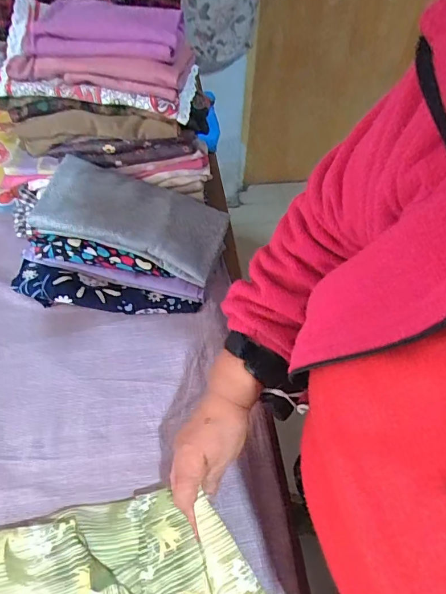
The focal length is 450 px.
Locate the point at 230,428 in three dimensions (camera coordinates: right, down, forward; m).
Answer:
(0.008, 0.132, 0.448)

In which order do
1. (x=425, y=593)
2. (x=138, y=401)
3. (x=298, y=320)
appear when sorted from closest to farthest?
(x=425, y=593) → (x=298, y=320) → (x=138, y=401)

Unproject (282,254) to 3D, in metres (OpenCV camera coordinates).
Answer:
(0.059, -0.041, 0.443)

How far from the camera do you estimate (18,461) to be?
56.3 cm

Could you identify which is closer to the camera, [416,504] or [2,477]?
[416,504]

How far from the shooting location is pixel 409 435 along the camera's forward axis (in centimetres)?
22.8

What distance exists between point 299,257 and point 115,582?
38.8cm

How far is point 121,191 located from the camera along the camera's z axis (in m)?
0.765

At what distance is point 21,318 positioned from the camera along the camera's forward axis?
2.325 feet

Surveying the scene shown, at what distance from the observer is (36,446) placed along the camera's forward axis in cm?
57.8

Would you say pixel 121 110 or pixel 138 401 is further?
pixel 121 110

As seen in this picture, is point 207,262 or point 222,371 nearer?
point 222,371

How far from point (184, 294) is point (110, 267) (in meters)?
0.130

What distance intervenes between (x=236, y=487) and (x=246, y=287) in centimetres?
25.9

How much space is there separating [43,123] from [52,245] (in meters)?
0.213

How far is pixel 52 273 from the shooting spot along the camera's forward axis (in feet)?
2.491

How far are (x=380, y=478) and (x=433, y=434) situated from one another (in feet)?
0.136

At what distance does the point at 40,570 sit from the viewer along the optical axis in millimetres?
459

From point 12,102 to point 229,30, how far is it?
850mm

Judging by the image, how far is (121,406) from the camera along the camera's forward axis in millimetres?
619

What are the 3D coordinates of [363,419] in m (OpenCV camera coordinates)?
(0.080, 0.070, 0.255)

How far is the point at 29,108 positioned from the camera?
0.774m

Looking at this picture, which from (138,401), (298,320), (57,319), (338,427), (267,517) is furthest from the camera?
(57,319)
